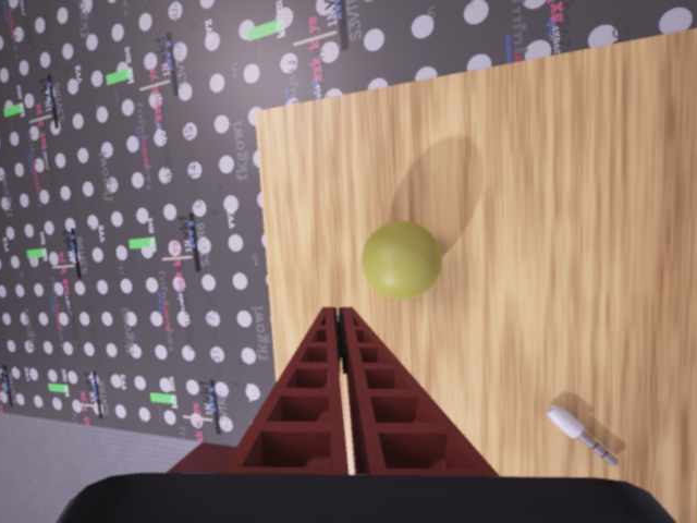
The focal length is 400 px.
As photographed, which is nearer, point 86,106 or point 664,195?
point 664,195

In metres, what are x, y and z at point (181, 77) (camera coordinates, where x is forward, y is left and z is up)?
(0.363, 0.157, 0.172)

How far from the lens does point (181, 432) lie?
41.5cm

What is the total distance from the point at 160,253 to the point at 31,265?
20.5 cm

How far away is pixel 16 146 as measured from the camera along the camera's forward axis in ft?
1.447

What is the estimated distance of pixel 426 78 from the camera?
11.84 inches

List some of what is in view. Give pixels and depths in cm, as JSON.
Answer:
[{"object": "ball", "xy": [401, 260], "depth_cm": 26.5}, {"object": "plug", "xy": [578, 432], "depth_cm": 28.8}]

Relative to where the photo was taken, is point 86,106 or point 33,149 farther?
point 33,149

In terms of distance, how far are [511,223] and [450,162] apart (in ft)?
0.202

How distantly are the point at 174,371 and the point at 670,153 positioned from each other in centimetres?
44.5

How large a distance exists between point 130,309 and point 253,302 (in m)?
0.156

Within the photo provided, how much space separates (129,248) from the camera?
0.407 m

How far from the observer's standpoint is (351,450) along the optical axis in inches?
14.00

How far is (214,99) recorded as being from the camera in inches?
13.99

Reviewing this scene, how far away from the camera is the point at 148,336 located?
0.413 m

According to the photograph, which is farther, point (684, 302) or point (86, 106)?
point (86, 106)

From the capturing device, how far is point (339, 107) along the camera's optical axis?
32.2 centimetres

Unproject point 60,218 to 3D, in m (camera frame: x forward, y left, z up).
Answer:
(0.433, 0.331, 0.049)
